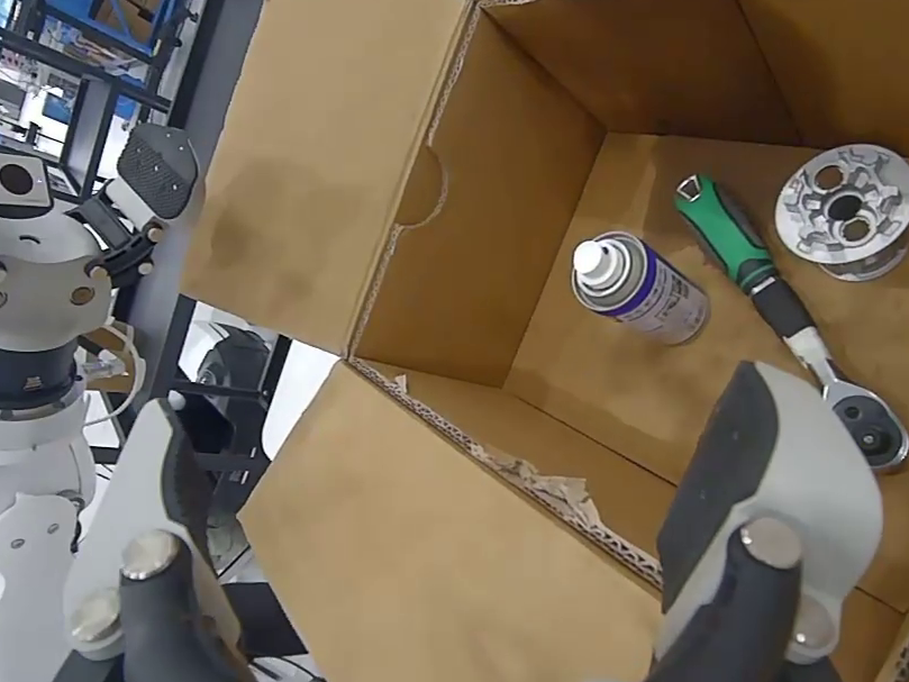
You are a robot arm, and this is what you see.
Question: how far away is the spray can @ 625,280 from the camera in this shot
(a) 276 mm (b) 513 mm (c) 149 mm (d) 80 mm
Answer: a

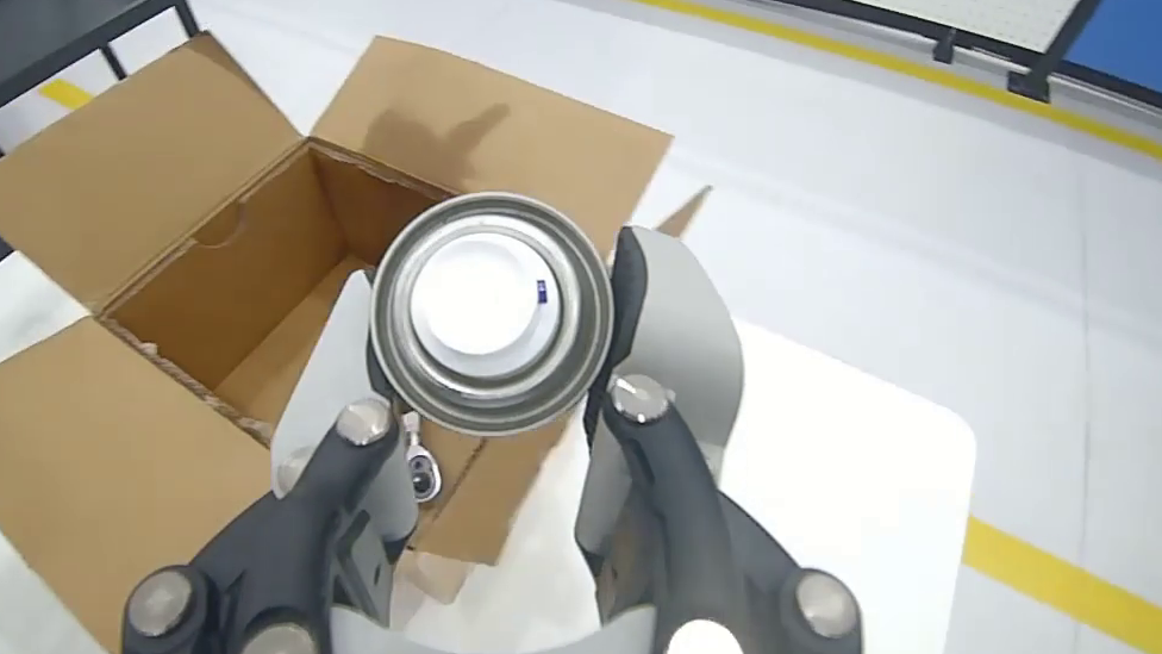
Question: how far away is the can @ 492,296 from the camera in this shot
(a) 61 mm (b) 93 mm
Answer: b

